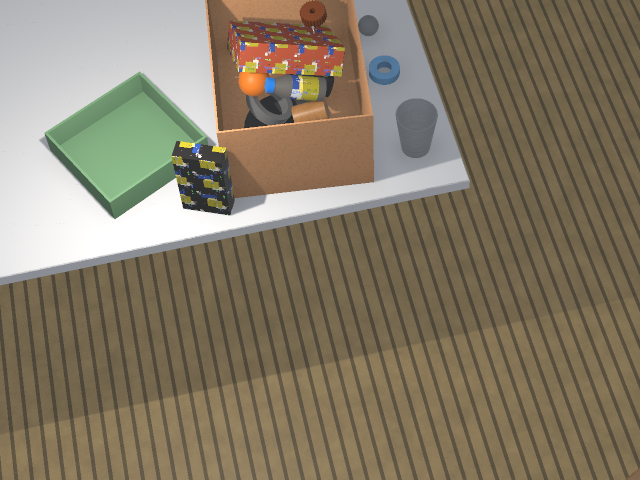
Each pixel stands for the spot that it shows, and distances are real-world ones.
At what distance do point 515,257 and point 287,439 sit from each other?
75.3 centimetres

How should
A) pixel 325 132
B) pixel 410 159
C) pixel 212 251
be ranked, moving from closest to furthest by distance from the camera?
pixel 325 132 < pixel 410 159 < pixel 212 251

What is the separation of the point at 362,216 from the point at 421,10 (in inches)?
28.87

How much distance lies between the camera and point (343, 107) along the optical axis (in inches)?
110.93

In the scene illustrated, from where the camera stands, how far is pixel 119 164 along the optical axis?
276.0cm

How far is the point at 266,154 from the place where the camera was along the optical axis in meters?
2.59

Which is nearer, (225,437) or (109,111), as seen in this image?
(109,111)

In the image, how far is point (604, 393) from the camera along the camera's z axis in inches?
123.84

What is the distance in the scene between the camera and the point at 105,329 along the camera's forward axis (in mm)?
3296

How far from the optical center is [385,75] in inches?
111.80

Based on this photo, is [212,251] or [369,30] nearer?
[369,30]

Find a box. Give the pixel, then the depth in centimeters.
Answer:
[284, 48], 263.5 centimeters

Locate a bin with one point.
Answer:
(123,143)

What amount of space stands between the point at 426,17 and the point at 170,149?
128.7 cm

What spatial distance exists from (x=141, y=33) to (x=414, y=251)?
91.0cm

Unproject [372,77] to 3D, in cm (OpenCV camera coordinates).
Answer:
(11.3, -34.9, 284.9)

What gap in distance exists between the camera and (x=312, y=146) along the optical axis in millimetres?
2589

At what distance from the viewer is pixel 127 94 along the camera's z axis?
2834 millimetres

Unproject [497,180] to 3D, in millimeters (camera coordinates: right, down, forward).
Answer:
(467, -157, 3492)
